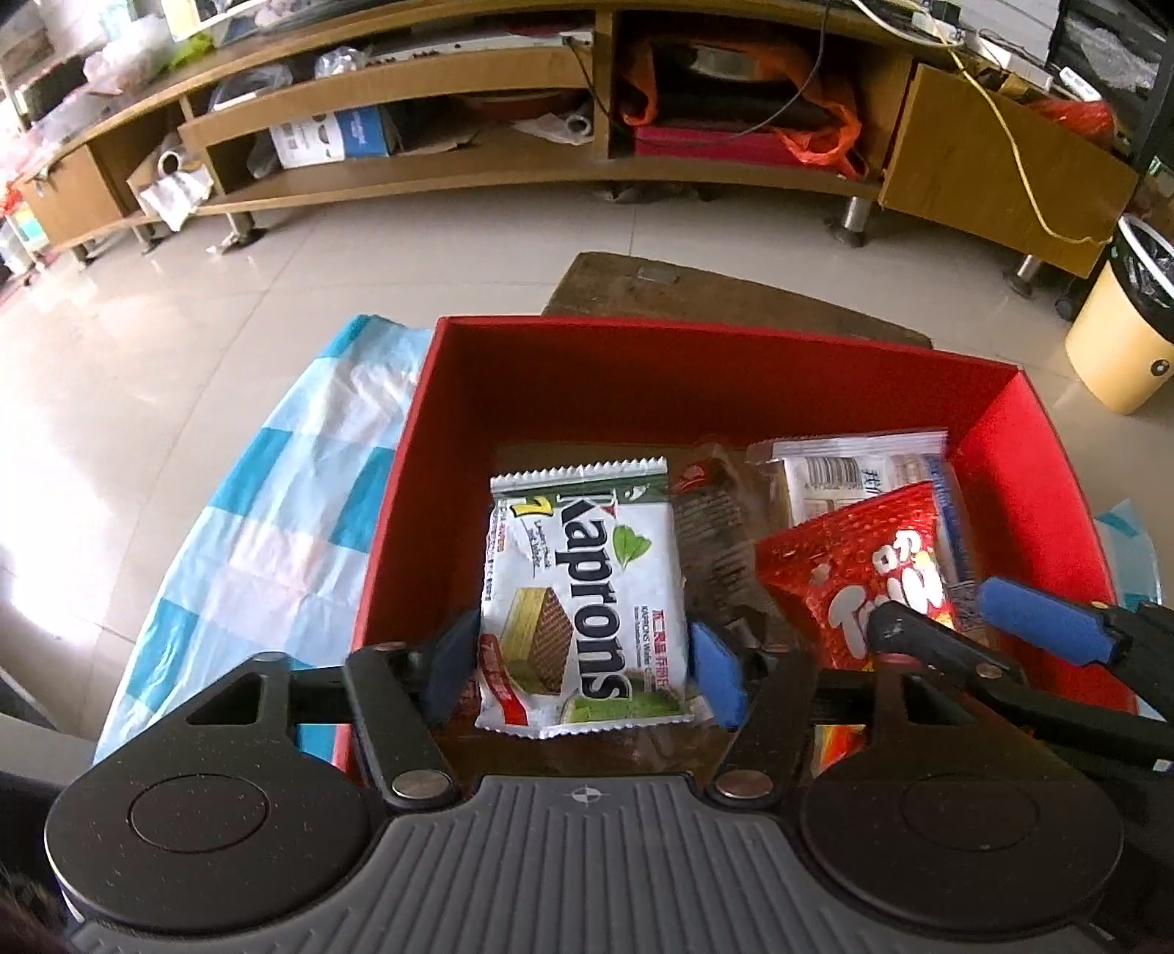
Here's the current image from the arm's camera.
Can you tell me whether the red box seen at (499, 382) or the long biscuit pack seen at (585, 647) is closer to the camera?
Closer: the long biscuit pack
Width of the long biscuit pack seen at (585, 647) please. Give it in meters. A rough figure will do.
Best guess: 0.06 meters.
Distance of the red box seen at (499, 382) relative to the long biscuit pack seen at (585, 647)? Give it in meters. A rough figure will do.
That's roughly 0.13 meters.
